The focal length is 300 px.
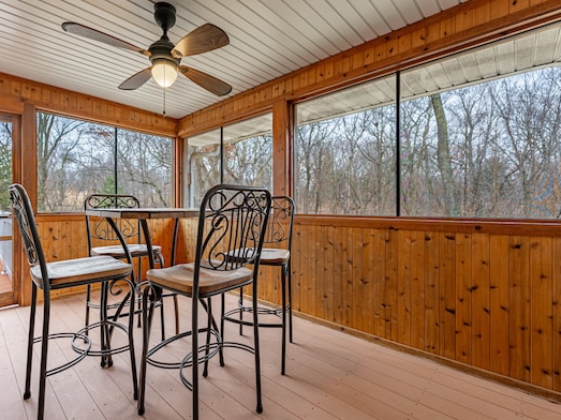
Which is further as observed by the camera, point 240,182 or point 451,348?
point 240,182

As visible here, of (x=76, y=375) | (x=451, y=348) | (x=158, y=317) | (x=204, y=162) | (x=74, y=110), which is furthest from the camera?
(x=204, y=162)

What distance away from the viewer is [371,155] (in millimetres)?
2646

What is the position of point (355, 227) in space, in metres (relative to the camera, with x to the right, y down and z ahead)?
(0.63, 0.15, 2.59)

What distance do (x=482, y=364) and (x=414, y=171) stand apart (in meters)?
1.38

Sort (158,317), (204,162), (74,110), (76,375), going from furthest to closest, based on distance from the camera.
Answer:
(204,162)
(74,110)
(158,317)
(76,375)

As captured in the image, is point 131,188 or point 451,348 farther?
point 131,188

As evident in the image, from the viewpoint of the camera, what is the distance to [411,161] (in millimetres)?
2421

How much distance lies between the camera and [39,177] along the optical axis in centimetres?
328

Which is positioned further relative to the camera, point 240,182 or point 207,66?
point 240,182

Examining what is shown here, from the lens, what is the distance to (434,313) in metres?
2.21

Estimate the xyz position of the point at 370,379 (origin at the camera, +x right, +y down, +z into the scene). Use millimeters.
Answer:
(563, 1074, 1935)

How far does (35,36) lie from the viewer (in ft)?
7.68

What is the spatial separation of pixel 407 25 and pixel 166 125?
11.3ft

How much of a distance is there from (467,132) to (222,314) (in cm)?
218

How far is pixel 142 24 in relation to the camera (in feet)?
7.28

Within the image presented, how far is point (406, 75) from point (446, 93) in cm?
35

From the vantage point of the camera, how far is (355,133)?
9.05 feet

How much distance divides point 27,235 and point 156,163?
313 centimetres

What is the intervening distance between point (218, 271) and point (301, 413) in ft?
2.81

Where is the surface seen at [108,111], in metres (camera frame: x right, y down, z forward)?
(-2.25, -1.28, 3.79)

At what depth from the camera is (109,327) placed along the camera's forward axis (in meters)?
2.11

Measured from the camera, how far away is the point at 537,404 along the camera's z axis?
5.82ft
